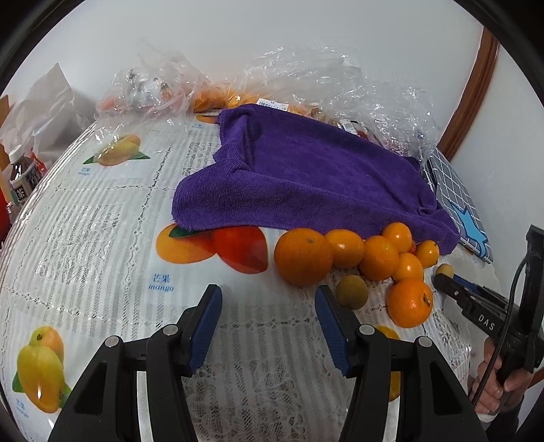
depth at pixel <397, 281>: 16.2 centimetres
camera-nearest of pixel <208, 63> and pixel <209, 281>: pixel <209, 281>
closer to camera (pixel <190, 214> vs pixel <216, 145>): pixel <190, 214>
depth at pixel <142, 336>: 9.5 centimetres
